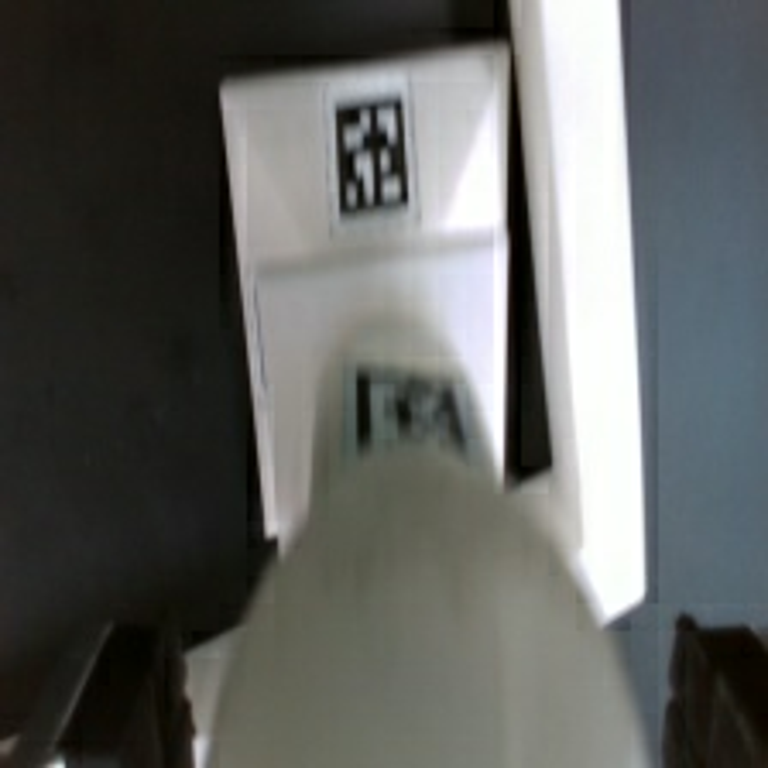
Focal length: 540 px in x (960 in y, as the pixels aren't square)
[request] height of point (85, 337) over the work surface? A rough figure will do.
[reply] 0 inches.
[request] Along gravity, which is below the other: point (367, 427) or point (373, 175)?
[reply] Point (373, 175).
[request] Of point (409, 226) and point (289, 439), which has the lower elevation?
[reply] Point (409, 226).
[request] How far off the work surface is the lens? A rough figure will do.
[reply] 7 inches.
